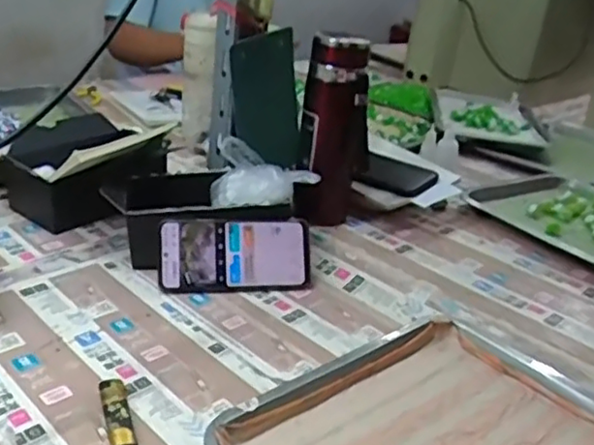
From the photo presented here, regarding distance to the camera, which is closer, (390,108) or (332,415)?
(332,415)

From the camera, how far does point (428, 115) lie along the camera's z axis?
44.32 inches

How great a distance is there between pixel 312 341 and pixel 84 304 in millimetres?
228

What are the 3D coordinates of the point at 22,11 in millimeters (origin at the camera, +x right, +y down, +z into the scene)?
(-767, -592, 1831)

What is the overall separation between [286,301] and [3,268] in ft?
0.996

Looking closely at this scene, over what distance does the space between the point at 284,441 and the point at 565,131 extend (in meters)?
0.732

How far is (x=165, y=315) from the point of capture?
64.7 centimetres

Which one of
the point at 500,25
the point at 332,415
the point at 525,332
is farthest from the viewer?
the point at 500,25

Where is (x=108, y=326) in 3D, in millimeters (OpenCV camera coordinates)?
(-179, 99, 623)

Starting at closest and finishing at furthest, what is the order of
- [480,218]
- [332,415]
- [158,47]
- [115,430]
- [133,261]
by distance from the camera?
[115,430]
[332,415]
[133,261]
[480,218]
[158,47]

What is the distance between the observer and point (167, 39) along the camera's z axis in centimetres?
130.1

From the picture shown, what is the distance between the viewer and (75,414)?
0.520m

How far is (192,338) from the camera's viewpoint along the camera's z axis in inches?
24.57

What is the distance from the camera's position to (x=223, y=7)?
0.726 m

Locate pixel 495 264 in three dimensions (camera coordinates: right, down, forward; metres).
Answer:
(0.220, 0.047, 0.734)

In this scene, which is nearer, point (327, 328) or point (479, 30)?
point (327, 328)

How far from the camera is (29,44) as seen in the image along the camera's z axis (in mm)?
1869

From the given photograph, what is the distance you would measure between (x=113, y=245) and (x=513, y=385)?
453mm

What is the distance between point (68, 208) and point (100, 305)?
0.179 m

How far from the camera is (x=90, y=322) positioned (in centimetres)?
62.6

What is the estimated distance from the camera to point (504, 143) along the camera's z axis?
991 mm

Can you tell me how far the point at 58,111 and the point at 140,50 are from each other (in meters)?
0.302
